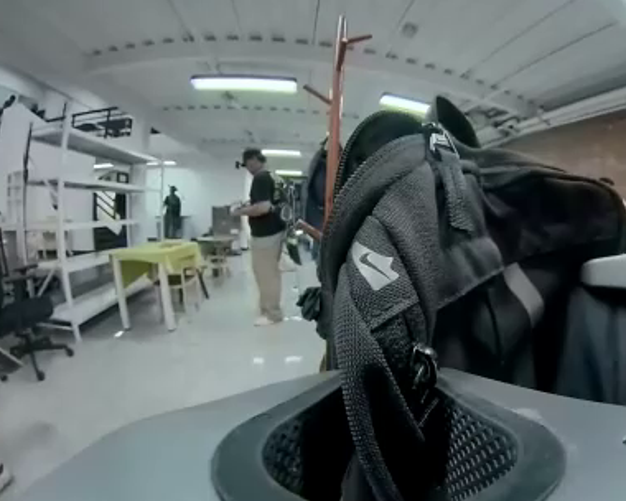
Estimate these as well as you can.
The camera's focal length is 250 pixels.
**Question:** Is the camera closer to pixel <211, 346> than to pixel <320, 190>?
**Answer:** No

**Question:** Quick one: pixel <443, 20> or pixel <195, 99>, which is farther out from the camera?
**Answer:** Pixel <195, 99>

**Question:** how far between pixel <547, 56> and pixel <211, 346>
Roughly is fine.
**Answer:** 4.4m

